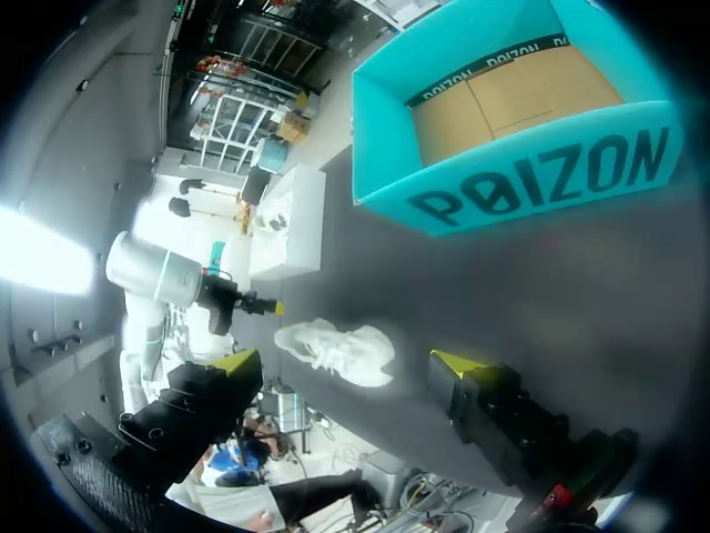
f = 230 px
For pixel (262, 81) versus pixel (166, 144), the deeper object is pixel (166, 144).
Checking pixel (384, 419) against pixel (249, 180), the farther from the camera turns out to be pixel (249, 180).
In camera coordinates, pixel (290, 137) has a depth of 2.95 meters.
